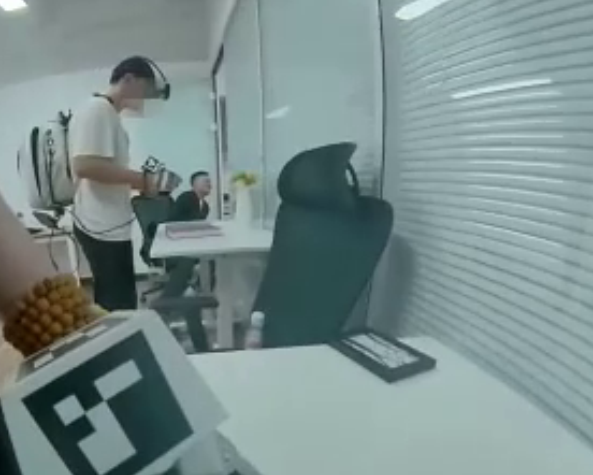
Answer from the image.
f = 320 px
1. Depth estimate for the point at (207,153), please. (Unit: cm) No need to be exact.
375
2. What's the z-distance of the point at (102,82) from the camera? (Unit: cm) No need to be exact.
330
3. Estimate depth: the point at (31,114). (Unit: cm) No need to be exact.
304
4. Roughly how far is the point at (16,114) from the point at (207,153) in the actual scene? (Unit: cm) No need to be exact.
230
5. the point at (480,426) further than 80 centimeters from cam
no
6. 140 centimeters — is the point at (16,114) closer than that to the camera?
no
